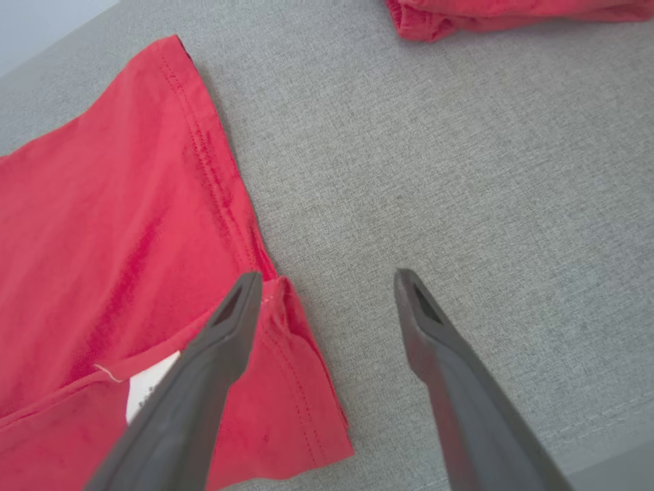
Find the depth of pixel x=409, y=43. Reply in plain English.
I'd say 0.196m.

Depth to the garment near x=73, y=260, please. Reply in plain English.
Estimated at 0.188m.

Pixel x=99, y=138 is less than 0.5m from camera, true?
Yes.

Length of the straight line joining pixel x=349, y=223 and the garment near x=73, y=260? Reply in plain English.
roughly 0.155m

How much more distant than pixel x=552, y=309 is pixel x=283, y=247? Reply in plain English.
Roughly 0.032m.

